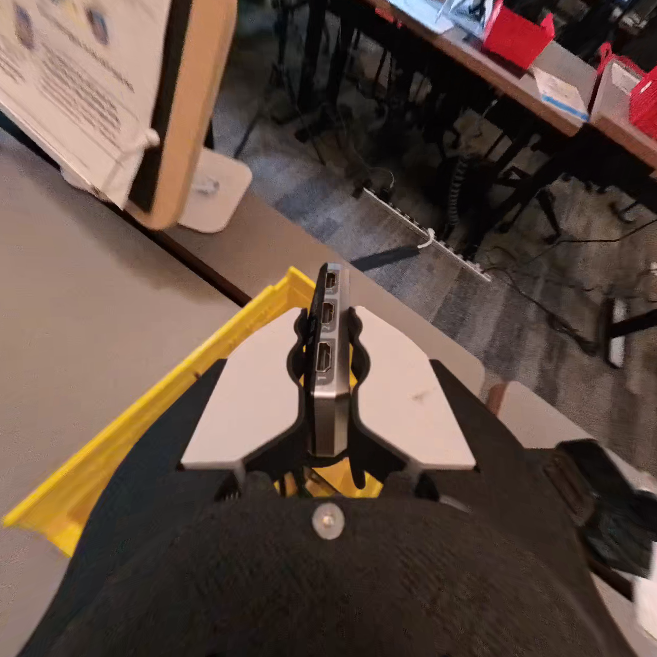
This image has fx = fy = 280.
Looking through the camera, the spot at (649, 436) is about 1.43 metres away.
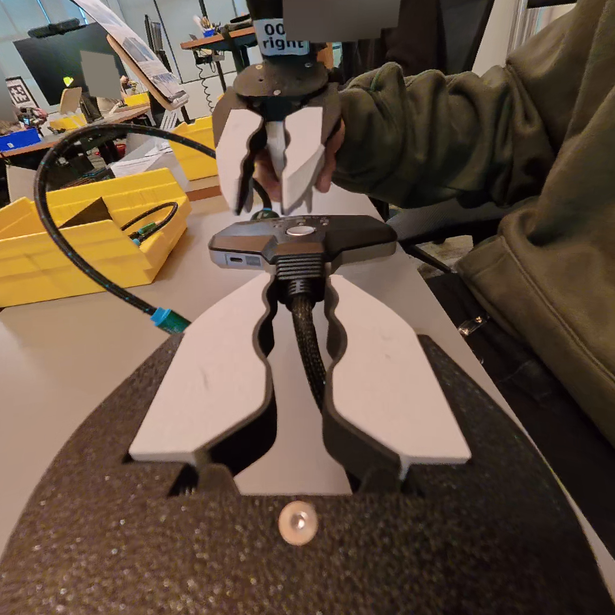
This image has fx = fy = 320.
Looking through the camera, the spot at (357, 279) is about 0.37 metres away.
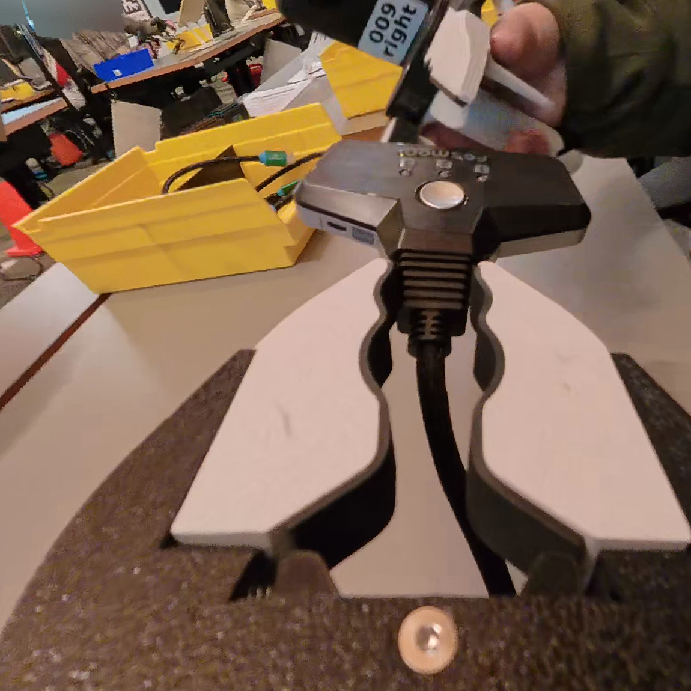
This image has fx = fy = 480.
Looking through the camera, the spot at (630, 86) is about 0.27 metres away.
